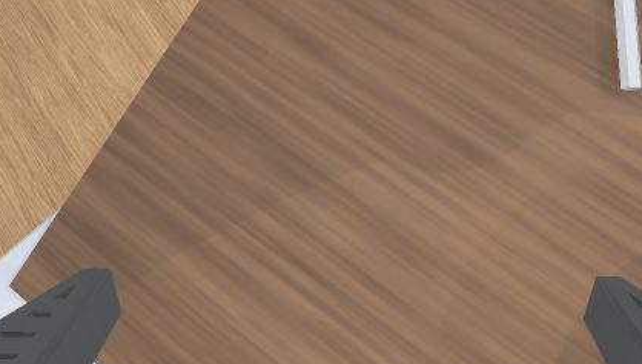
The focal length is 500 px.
> In this picture, how far from the camera is the spot at pixel column 292, row 291? Answer in a sentence.
Seen from the camera, the spot at pixel column 292, row 291 lies at a depth of 19.9 cm.
> Can you tell me which is farther away, the spot at pixel column 57, row 263 or the spot at pixel column 498, row 340? Answer in a sentence.
As for the spot at pixel column 57, row 263 and the spot at pixel column 498, row 340, the farther away is the spot at pixel column 57, row 263.
> Depth reading at the spot at pixel column 638, row 109? Answer in a sentence.
Relative to the camera, the spot at pixel column 638, row 109 sits at a depth of 16.7 cm.
> Please compute the straight-line distance between the spot at pixel column 565, row 287 and the spot at pixel column 638, row 109. Answer in a sentence.
From the spot at pixel column 565, row 287 to the spot at pixel column 638, row 109 it is 6.9 cm.
> Camera distance of the spot at pixel column 484, row 294? Answer in a sentence.
The camera depth at the spot at pixel column 484, row 294 is 18.1 cm.
